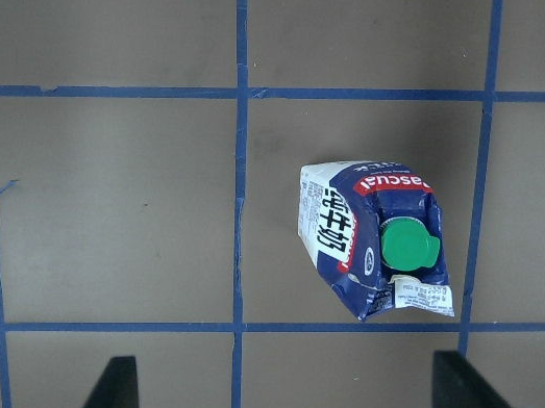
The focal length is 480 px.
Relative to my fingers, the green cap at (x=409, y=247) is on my right.
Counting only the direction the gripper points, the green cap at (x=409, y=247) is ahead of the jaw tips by 13.2 centimeters.
